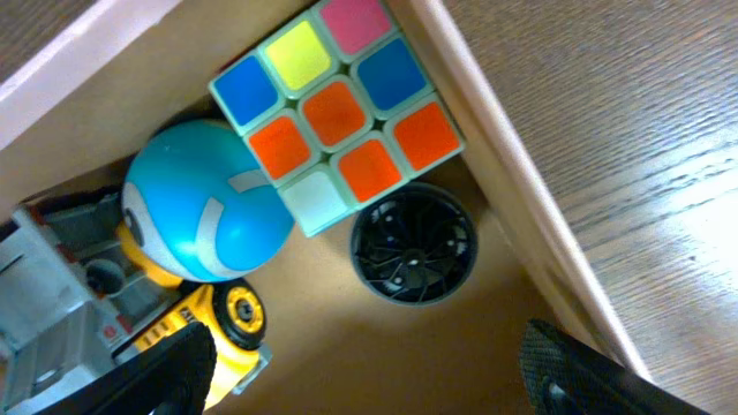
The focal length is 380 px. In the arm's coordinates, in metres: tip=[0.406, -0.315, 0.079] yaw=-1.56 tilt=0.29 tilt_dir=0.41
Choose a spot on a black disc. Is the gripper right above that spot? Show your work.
Black disc: at (413, 236)
Where the gripper would land: (385, 265)
Error right in the picture ≈ 0.010 m
Error up in the picture ≈ 0.013 m
Picture right, in the arm's axes = (cos(yaw), sin(yaw)) = (cos(-1.56), sin(-1.56)) = (0.011, -1.000)
Picture up, in the arm's axes = (-sin(yaw), cos(yaw)) = (1.000, 0.011)
Move = error right × picture right + error up × picture up = 0.010 × (0.011, -1.000) + 0.013 × (1.000, 0.011) = (0.013, -0.010) m
New position = tip + move = (0.406, -0.315) + (0.013, -0.010) = (0.419, -0.325) m
Length of the move = √(0.013² + (-0.010)²) = 0.016 m
Lined up (within 0.02 m)? 0.016 < 0.02, so yes
